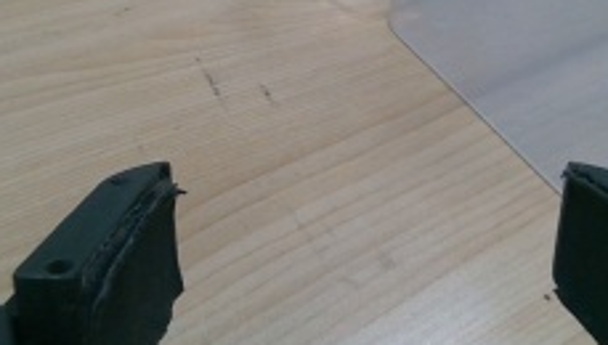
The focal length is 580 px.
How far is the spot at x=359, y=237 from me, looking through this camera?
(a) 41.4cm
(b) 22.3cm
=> b
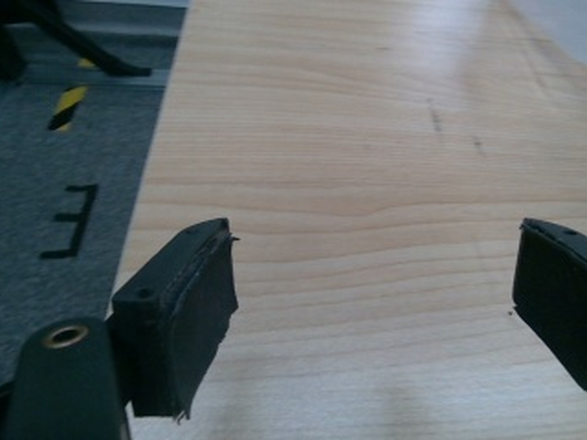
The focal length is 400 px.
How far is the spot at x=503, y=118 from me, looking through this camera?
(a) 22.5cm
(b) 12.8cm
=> a
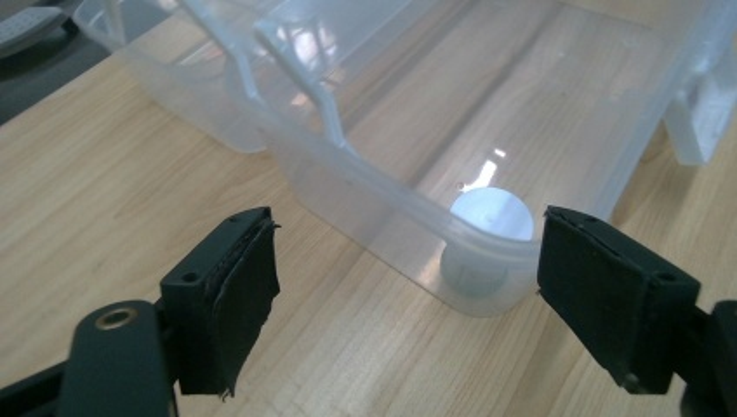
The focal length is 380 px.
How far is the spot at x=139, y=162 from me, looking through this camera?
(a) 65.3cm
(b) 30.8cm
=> b
